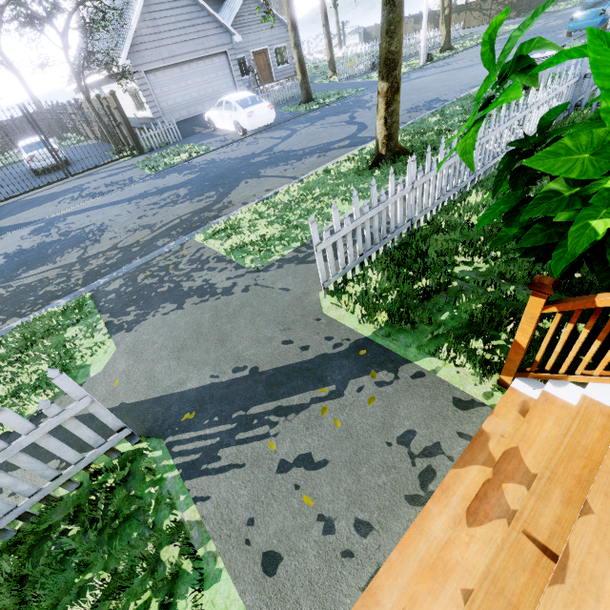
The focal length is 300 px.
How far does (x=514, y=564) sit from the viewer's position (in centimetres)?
157

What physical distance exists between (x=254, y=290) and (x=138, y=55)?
17.5 m

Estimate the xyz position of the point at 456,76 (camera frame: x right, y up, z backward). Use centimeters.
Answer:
(744, 1124, -1502)

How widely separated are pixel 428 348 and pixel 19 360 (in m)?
5.88

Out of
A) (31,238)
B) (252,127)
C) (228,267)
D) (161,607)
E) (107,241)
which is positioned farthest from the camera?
(252,127)

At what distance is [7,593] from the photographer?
2.32 meters

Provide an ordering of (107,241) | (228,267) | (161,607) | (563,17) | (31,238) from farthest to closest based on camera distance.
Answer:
(563,17) → (31,238) → (107,241) → (228,267) → (161,607)

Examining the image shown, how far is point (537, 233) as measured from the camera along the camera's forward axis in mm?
2443

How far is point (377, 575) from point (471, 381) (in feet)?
5.70

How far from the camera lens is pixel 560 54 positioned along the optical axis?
2139 mm

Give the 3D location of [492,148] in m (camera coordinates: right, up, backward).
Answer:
(3.55, 2.97, -5.79)

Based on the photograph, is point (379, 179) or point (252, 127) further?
point (252, 127)

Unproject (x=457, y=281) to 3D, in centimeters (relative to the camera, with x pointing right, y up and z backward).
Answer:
(195, 30, -391)

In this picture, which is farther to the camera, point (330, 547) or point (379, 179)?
point (379, 179)

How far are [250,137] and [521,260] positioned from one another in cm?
1333

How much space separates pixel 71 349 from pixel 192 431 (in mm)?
2878

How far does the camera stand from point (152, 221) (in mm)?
8234

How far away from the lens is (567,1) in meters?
34.1

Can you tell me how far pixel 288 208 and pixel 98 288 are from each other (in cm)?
422

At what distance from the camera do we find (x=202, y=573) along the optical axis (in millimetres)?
2158

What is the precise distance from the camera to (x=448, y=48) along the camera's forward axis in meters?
22.3

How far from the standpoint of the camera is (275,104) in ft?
61.3
